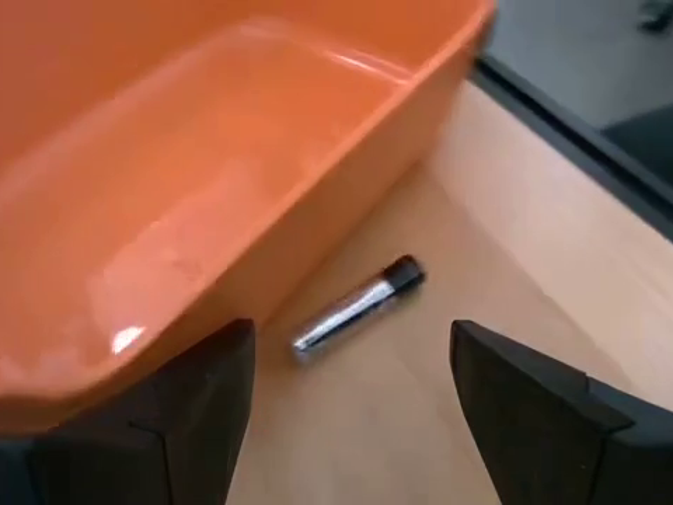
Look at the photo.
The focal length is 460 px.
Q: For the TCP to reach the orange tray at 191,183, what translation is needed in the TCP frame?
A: The move is 62 mm to the left, 21 mm up and 85 mm forward.
